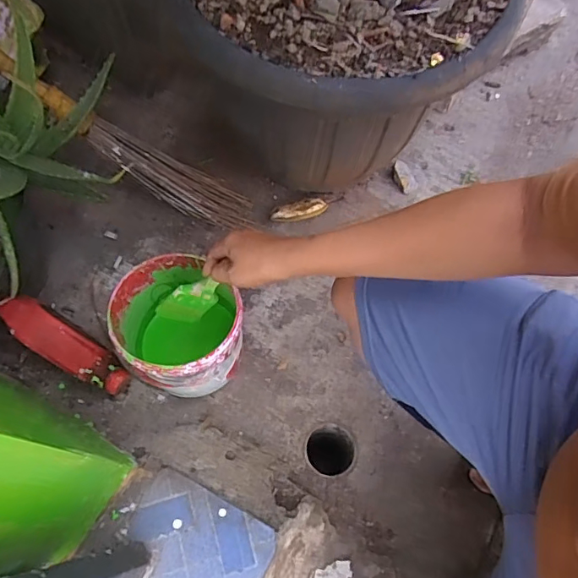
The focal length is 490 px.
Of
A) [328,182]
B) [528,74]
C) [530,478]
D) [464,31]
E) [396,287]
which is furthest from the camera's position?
[528,74]

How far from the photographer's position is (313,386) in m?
0.825

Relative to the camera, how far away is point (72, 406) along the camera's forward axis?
79.6 centimetres

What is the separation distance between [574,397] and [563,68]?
3.100 feet

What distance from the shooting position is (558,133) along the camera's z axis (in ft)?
3.393

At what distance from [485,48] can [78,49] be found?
89.1 cm

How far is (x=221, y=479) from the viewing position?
0.724 metres

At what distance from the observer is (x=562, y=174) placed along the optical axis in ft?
1.224

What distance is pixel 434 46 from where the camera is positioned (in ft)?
2.013

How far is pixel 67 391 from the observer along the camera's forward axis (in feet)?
2.646

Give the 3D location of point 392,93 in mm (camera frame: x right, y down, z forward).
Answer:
(124, -235, 587)

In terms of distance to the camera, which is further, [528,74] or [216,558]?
[528,74]

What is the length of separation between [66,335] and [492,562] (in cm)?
70.6

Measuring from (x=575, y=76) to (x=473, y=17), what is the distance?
61.8 cm

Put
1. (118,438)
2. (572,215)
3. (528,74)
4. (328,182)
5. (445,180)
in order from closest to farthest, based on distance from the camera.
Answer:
1. (572,215)
2. (118,438)
3. (328,182)
4. (445,180)
5. (528,74)

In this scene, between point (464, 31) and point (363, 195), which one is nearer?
point (464, 31)

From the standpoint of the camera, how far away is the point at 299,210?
926 mm

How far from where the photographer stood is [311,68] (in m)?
0.600

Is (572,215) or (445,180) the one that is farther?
(445,180)

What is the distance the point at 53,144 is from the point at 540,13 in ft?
3.321

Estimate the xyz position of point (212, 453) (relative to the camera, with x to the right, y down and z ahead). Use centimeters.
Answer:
(-11.7, 25.1, 74.7)

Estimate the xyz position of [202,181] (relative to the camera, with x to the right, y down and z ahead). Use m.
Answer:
(-0.164, -0.203, 0.923)

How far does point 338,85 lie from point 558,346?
37.5cm
